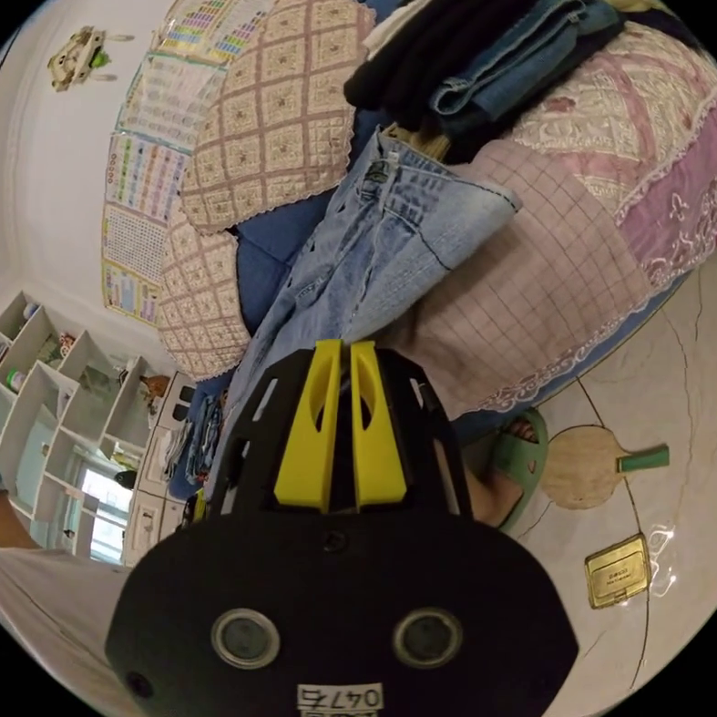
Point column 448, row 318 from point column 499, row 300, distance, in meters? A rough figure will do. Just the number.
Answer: 0.07
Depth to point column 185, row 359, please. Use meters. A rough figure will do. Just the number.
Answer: 1.77
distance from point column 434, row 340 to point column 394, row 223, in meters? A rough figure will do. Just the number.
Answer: 0.17
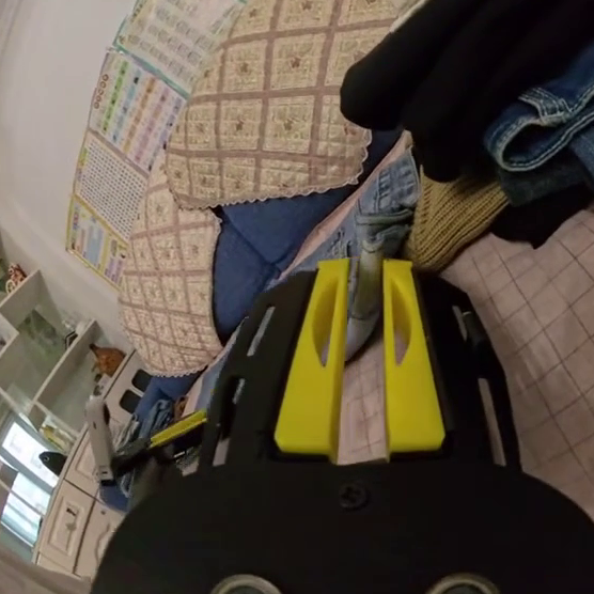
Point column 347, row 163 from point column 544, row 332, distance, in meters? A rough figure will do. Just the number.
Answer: 0.78
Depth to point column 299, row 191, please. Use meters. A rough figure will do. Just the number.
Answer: 0.91
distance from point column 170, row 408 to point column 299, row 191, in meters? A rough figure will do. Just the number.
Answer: 1.36
